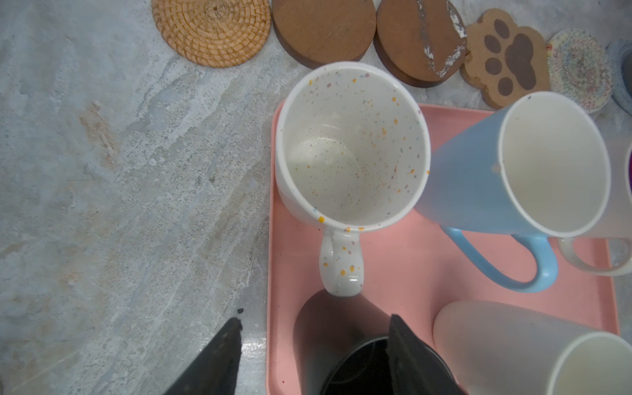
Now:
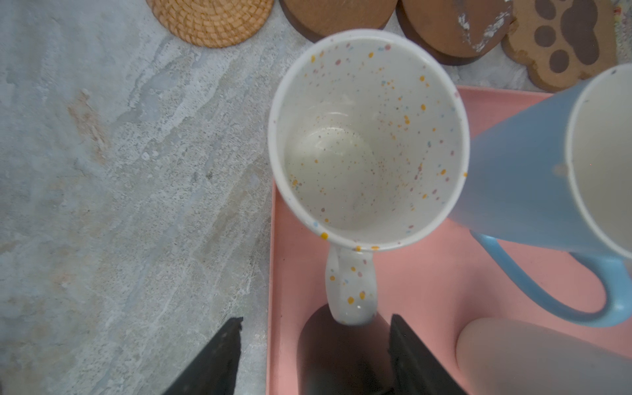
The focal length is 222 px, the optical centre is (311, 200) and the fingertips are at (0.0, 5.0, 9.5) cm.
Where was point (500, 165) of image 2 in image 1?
[456, 167]
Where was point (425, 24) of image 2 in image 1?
[397, 53]
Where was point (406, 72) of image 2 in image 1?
[381, 94]
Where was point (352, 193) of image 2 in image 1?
[340, 194]
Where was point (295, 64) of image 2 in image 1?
[296, 86]
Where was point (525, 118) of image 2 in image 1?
[473, 130]
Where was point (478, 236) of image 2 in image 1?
[447, 229]
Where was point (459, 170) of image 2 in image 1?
[423, 168]
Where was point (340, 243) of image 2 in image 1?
[333, 225]
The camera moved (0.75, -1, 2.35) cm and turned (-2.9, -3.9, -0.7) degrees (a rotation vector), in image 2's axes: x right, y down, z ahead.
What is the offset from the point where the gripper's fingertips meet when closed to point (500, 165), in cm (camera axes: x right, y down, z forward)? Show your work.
Match in image 1: (456, 167)
Lens distortion: small
With the camera's turn undone = (456, 167) rotated by (2.9, 3.9, 0.7) degrees = (481, 155)
Parallax in x = 481 - 500 = -19 px
Pixels from centre = 481 - 311 = 170 px
Depth = (focal length * move right - pixels from centre * move ahead) / parallax = (222 * 0.75 - 170 * 2.35) / (-19) = (166.5 - 399.5) / (-19) = -233 / (-19) = 12.3 cm
Right of the camera = (x - centre x) * depth / focal length = (500 - 311) * 12.3 / 222 = 10.5 cm
Down from the camera = (y - centre y) * depth / focal length = (165 - 200) * 12.3 / 222 = -1.9 cm
Offset = (right, down, depth) - fingertips = (10.5, -1.9, 12.3) - (0.0, 5.0, 9.5) = (10.5, -6.9, 2.8) cm
Would the fingertips close on that exact spot? no
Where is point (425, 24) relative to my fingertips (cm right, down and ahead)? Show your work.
Match in image 1: (397, 53)
Lens distortion: small
With the camera's turn undone = (397, 53) rotated by (2.9, 3.9, 0.7) degrees = (420, 33)
Parallax in y = 33 - 24 = 9 px, too small to triangulate
Depth ~ 19.5 cm
Right of the camera ~ 10.0 cm
Down from the camera ~ -14.6 cm
Offset = (right, down, depth) - fingertips = (10.0, -14.6, 19.5) - (0.0, 5.0, 9.5) = (10.0, -19.6, 10.0) cm
Would the fingertips close on that exact spot? no
